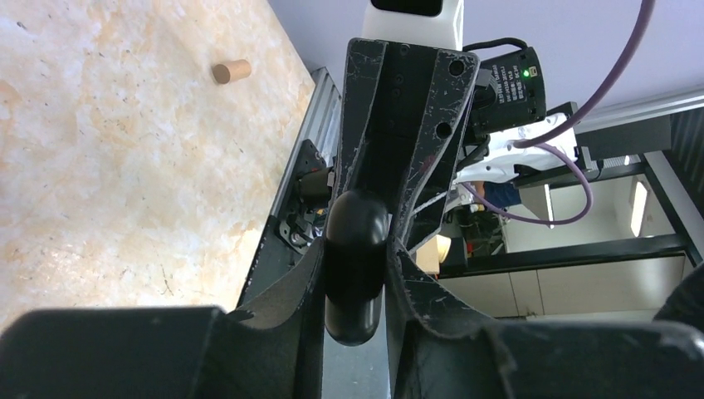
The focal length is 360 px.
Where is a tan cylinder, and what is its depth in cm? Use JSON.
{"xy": [231, 71], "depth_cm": 44.4}
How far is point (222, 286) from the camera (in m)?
0.40
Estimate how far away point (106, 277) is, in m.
0.29
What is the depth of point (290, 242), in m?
0.52
